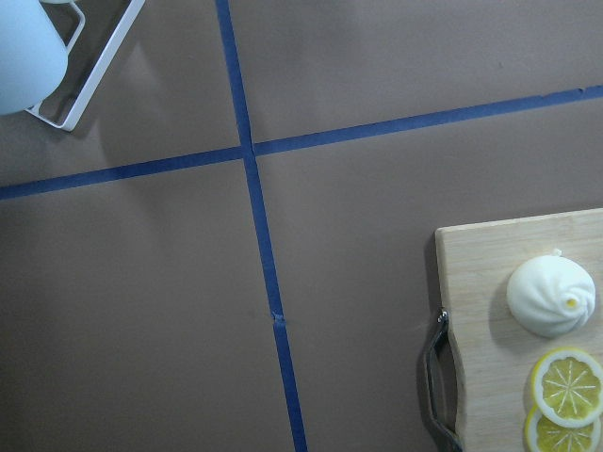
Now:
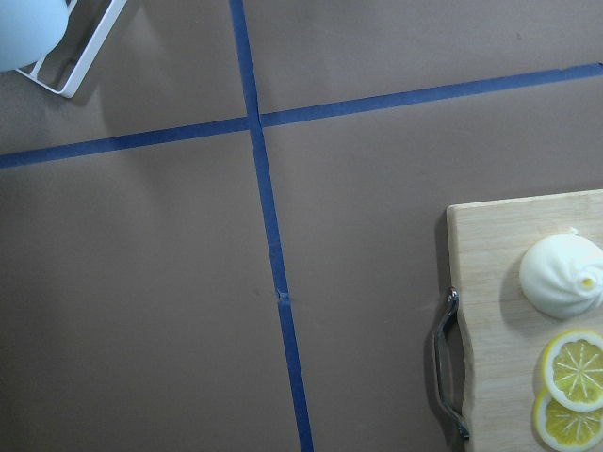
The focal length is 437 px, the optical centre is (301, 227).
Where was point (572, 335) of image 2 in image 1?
[560, 353]
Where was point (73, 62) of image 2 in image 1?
[73, 97]
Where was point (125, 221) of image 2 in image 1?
[124, 249]
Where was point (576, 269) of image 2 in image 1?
[560, 290]
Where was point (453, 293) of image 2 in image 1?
[443, 313]
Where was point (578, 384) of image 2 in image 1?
[568, 401]
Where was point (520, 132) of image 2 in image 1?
[504, 156]
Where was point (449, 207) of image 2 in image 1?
[437, 230]
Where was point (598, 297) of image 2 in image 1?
[583, 316]
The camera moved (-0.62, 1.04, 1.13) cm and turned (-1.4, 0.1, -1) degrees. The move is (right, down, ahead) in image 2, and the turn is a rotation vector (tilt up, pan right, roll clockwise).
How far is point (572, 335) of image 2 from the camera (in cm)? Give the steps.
Match in image 1: (560, 353)
Lens distortion: small
Corrected for the turn = (560, 353) rotated by (1.4, -0.1, 1) degrees = (555, 346)
Shift in x = 555 - 572 = -17 px
Pixels from centre = 555 - 301 = 254 px
Depth = (focal length · move right - pixels from centre · move ahead) / shift = (437 · (-0.62) - 254 · 1.13) / (-17) = (-270.94 - 287.02) / (-17) = -557.96 / (-17) = 32.8 cm
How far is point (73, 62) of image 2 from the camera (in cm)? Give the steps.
Match in image 1: (73, 97)
Lens distortion: small
Corrected for the turn = (73, 97) rotated by (1.4, -0.1, 1) degrees = (73, 81)
Shift in y = 81 - 62 = 19 px
Pixels from centre = 81 - 227 = -146 px
Depth = (focal length · move down - pixels from centre · move ahead) / shift = (437 · 1.04 - (-146) · 1.13) / 19 = (454.48 - (-164.98)) / 19 = 619.46 / 19 = 32.6 cm
